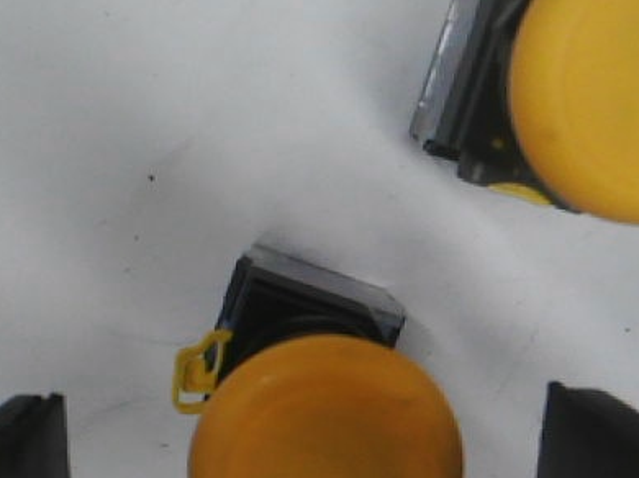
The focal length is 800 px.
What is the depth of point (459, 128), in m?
0.141
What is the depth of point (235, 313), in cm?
15.4
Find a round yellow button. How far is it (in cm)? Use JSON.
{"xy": [326, 452], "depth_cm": 10.9}
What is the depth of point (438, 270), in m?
0.182
